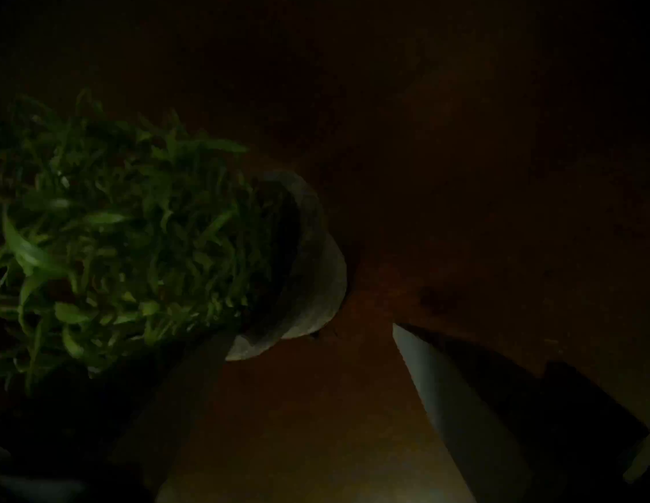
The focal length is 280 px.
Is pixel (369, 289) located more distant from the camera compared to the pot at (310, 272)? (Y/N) Y
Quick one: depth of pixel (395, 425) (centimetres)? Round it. About 12 cm
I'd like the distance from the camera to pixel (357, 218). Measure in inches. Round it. About 7 in
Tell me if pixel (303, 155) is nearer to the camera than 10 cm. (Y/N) N
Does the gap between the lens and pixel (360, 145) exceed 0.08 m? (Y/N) Y
